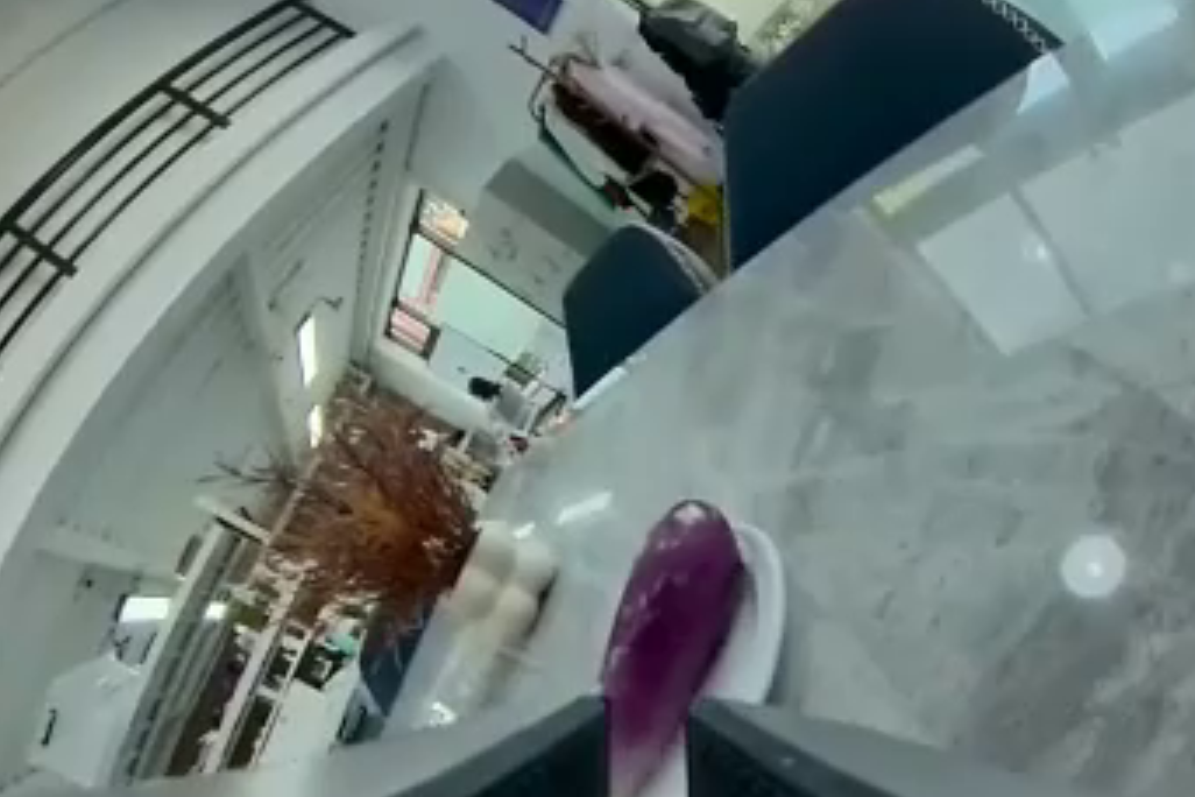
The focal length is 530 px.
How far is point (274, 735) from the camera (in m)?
1.953
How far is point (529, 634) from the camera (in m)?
0.471
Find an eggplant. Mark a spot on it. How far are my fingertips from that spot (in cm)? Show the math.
Where the fingertips would meet: at (627, 702), depth ≈ 10.7 cm
Eggplant: at (686, 578), depth ≈ 22.9 cm
Forward = object depth - fingertip depth = 22.9 - 10.7 = 12.2 cm
Right of the fingertips ≈ 1.9 cm
Down from the fingertips ≈ 0.2 cm
Straight-line distance = √(forward² + right² + down²) = √(12.2² + 1.9² + 0.2²) = 12.3 cm
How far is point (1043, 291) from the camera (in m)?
0.184
